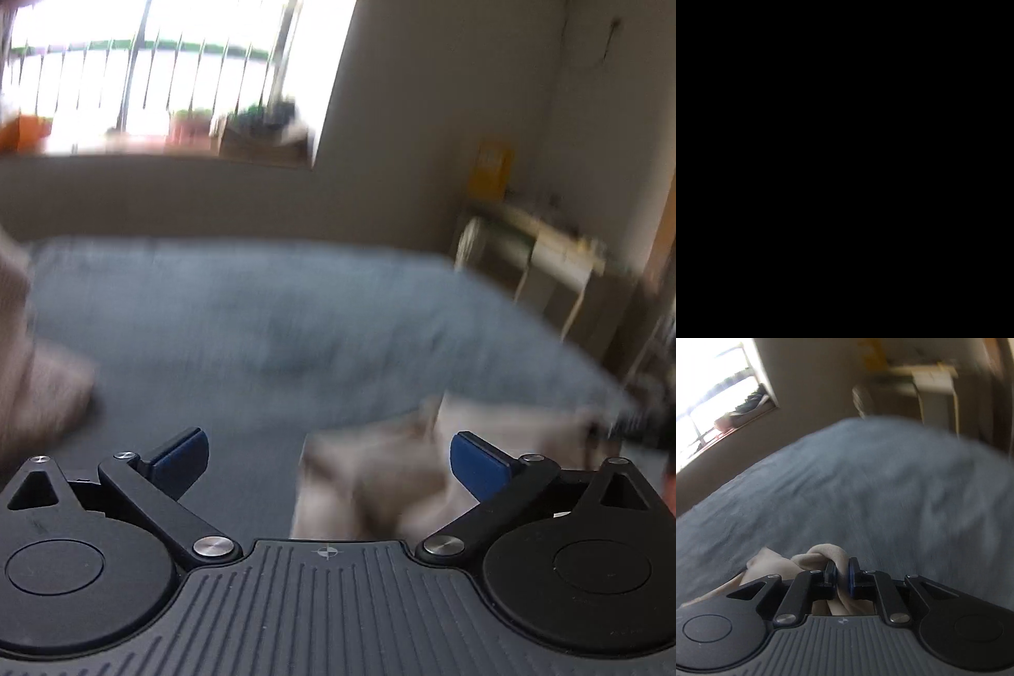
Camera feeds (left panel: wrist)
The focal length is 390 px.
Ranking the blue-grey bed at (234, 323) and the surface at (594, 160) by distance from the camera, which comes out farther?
surface at (594, 160)
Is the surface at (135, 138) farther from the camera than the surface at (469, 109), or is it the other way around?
surface at (469, 109)
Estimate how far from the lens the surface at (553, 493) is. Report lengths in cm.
8.5
